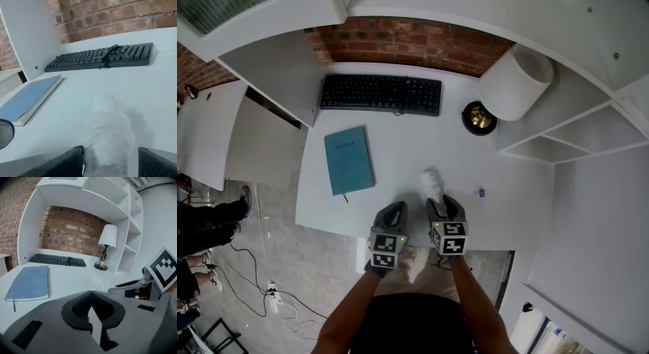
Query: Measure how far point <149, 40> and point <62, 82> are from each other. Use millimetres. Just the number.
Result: 319
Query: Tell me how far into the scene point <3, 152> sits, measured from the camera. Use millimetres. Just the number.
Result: 197
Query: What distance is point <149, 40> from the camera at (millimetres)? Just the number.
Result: 391
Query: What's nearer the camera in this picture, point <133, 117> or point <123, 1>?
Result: point <133, 117>
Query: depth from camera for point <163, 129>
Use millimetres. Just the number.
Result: 141
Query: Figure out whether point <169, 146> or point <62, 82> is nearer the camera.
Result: point <169, 146>
